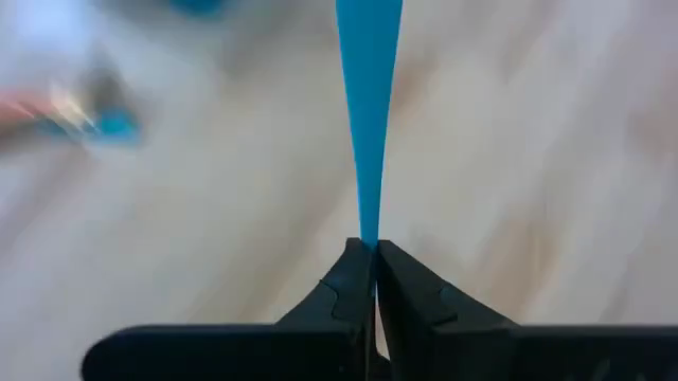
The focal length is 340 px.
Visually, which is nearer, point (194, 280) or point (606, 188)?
point (194, 280)

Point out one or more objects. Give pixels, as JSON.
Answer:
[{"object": "teal fork", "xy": [369, 116]}]

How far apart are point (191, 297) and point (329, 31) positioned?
20.2 centimetres

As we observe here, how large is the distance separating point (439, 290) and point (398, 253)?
0.078 ft

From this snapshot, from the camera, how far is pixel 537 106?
0.791 ft

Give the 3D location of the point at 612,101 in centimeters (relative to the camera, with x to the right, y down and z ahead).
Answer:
(19.5, -6.7, 24.4)

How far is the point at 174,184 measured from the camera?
219 millimetres

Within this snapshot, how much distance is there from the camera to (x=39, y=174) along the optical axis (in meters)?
0.22

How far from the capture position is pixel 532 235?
0.727ft

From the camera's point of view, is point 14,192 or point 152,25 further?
point 152,25

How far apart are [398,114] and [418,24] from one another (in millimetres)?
74

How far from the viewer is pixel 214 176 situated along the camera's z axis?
221mm

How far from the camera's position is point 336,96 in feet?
0.77

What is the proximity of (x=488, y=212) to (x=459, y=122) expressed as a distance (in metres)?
0.07

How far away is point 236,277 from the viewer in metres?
0.21

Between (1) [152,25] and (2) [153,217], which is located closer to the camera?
(2) [153,217]

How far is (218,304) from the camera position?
0.21 metres

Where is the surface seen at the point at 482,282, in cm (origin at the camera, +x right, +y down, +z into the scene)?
(8.8, 5.5, 21.4)
